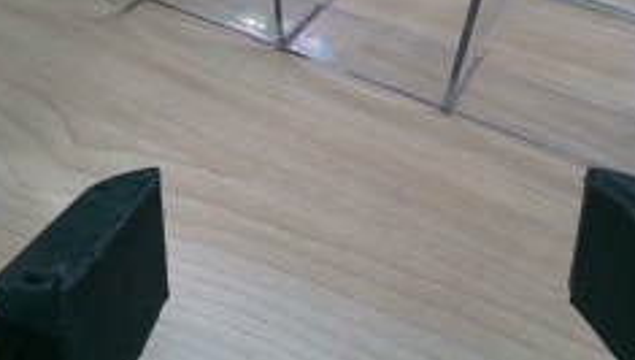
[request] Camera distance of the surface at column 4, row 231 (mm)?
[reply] Approx. 197 mm
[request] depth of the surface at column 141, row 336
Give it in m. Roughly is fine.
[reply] Approx. 0.09 m
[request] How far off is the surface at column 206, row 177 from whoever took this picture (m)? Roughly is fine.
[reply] Approx. 0.21 m
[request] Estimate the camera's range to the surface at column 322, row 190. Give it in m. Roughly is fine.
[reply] Approx. 0.21 m
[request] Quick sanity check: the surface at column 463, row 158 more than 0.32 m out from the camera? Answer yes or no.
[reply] No
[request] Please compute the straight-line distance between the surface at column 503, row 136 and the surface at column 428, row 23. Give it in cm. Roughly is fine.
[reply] Approx. 8 cm
